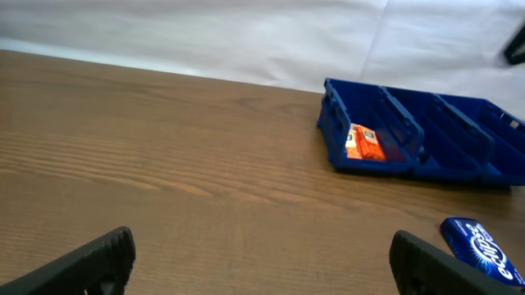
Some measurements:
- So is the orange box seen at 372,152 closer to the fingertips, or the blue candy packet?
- The blue candy packet.
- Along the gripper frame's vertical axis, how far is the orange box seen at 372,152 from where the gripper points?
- Down: 10.5 cm.
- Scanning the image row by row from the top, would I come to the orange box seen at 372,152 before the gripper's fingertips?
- Yes.
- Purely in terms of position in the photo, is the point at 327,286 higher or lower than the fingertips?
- Lower.
